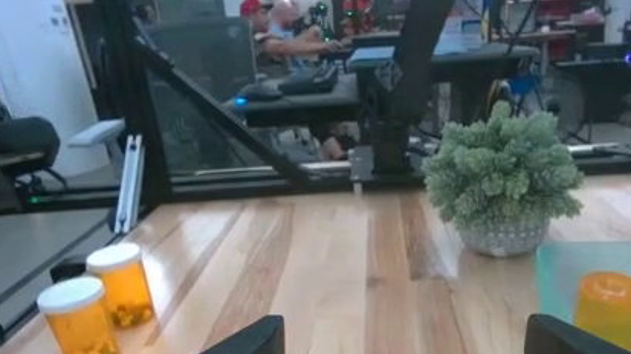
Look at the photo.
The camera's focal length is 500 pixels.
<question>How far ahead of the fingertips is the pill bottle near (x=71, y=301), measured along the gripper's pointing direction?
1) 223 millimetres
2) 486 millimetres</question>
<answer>1</answer>
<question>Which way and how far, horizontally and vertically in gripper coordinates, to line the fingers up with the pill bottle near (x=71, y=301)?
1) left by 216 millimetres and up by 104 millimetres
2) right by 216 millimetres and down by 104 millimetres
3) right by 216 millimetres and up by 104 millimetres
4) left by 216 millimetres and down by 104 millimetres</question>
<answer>4</answer>
